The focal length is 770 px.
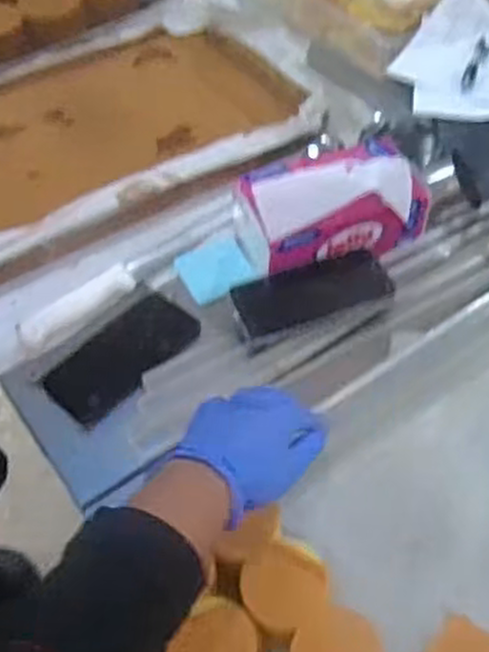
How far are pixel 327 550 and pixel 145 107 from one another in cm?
63.4

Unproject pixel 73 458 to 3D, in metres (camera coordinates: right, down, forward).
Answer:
(-0.156, 0.121, 0.708)

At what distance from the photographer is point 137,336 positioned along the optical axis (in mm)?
791

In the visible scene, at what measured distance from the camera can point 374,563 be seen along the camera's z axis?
2.146ft

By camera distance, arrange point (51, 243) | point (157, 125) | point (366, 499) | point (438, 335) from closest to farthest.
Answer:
point (366, 499) → point (438, 335) → point (51, 243) → point (157, 125)

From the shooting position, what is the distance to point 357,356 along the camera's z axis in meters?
0.776

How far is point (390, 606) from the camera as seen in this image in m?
0.641

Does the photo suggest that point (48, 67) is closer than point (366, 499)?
No

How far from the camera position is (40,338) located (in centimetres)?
78.4

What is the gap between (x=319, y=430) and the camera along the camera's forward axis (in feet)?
1.882

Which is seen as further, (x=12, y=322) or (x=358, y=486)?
(x=12, y=322)

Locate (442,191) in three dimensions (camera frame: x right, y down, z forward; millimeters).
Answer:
(219, -150, 842)

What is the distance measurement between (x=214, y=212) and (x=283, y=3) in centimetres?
40.5

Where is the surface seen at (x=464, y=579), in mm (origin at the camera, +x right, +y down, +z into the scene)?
(184, 211, 660)

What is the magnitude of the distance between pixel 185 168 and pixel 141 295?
0.588ft

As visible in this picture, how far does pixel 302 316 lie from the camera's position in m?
0.776

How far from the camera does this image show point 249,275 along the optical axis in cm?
84.6

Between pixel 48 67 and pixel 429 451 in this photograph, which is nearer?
pixel 429 451

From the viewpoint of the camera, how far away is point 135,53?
3.478 ft

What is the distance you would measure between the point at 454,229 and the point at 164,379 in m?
0.363

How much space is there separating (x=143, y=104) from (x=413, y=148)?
0.362 m

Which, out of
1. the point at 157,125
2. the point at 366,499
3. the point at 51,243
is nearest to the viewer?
the point at 366,499

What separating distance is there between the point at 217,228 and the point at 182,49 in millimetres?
348
